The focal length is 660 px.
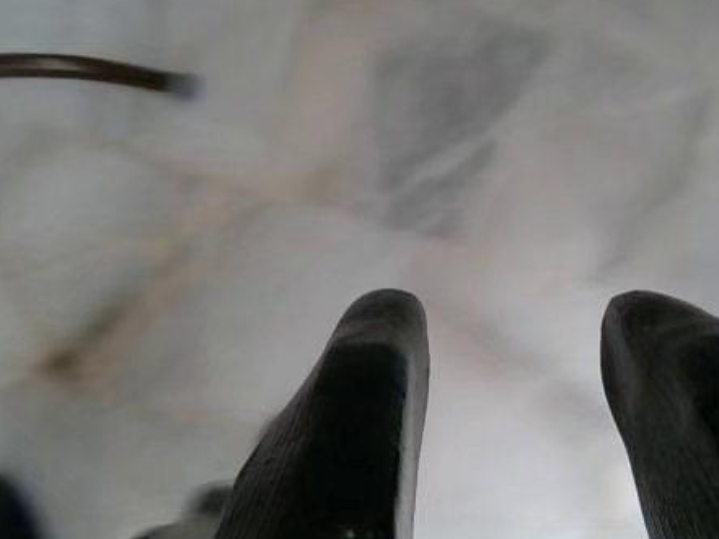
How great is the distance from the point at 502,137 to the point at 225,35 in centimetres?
34.1

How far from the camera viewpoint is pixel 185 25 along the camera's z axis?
2.566ft

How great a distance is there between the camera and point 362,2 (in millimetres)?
761

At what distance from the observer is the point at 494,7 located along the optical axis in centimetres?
74.2

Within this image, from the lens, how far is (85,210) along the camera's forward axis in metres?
0.750

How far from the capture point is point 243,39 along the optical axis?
2.528 feet

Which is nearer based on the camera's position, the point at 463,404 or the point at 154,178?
the point at 463,404

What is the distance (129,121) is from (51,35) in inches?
5.83

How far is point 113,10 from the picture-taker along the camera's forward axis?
794 mm

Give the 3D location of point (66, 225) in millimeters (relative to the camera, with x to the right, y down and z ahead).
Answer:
(-317, -48, 749)

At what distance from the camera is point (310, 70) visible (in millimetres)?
749

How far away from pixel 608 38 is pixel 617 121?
104 mm

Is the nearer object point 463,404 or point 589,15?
point 463,404

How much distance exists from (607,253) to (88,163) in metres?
0.573

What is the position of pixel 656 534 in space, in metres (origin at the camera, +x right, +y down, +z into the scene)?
(0.036, 0.033, 0.078)

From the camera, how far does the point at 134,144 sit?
0.760 m

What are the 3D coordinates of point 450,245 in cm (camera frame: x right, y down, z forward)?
(9.3, -2.4, 65.8)

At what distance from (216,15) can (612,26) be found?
1.505ft

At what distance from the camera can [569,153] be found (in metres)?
0.693

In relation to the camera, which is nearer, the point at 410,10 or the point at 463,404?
the point at 463,404

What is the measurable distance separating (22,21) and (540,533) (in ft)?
2.630
